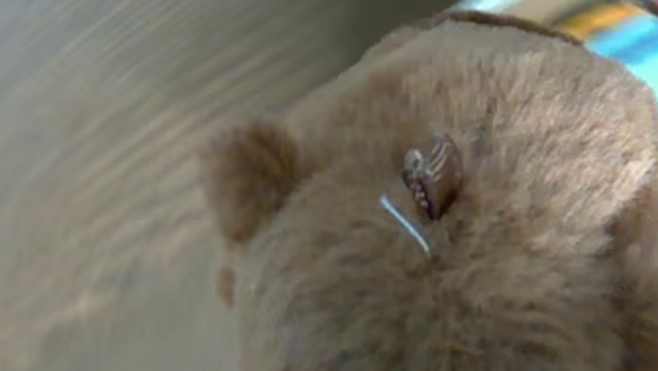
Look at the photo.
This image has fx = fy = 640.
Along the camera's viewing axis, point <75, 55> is 398 mm out.
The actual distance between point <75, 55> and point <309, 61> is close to 146 mm.
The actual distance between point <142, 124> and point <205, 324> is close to 120 mm.
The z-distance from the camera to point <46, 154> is 400 mm.
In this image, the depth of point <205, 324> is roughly 362 mm.
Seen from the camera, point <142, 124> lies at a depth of 381 mm.
